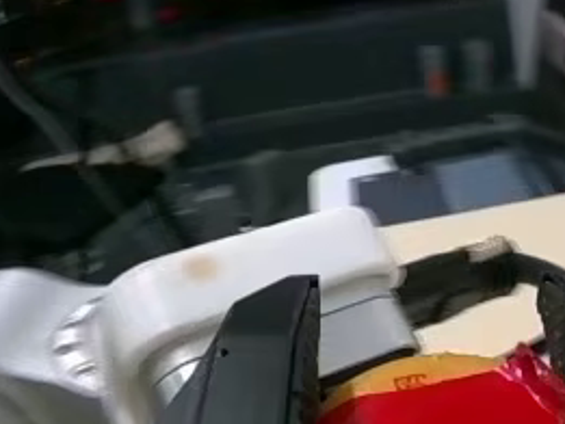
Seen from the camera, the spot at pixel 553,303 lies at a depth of 10 centimetres.
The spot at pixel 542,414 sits 8 centimetres from the camera.
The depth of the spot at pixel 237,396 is 7 centimetres.
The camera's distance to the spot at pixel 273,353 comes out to 8 centimetres.
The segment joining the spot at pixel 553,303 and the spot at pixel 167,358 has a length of 8 centimetres.
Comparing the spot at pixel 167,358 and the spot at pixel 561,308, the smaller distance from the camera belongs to the spot at pixel 561,308.
